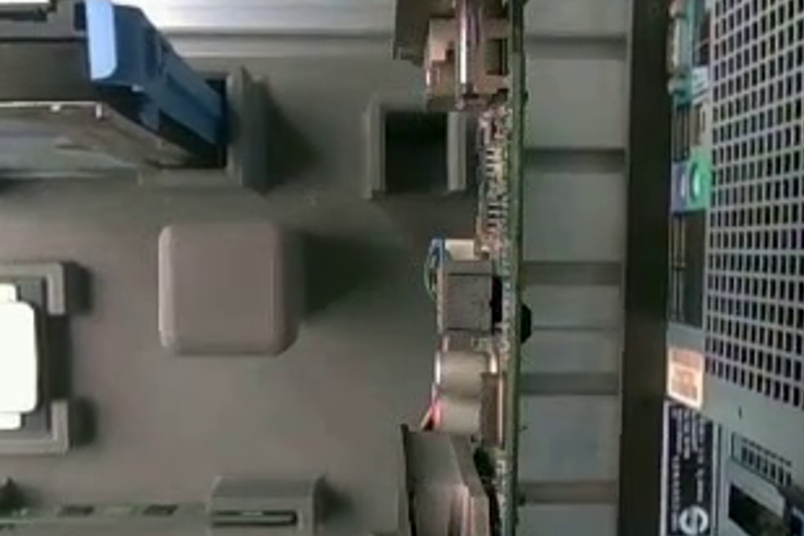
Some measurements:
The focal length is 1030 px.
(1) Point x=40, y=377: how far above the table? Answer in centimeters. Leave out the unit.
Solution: 1.7
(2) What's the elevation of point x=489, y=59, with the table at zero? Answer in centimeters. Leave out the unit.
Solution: 21.4
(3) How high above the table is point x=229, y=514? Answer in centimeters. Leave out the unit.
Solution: 2.5
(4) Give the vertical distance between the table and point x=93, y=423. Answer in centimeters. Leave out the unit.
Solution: 0.0
